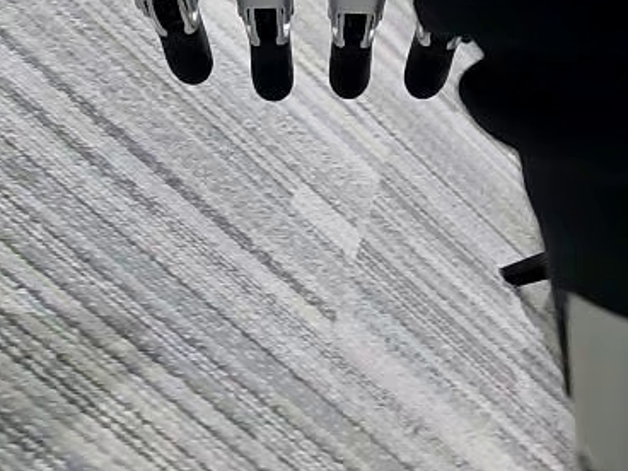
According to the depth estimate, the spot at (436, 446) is 399 mm from the camera.
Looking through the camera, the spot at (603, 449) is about 84 mm away.
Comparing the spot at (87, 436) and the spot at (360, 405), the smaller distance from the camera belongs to the spot at (87, 436).
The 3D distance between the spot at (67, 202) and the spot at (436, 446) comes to 301 mm.
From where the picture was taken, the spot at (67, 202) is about 293 mm away.
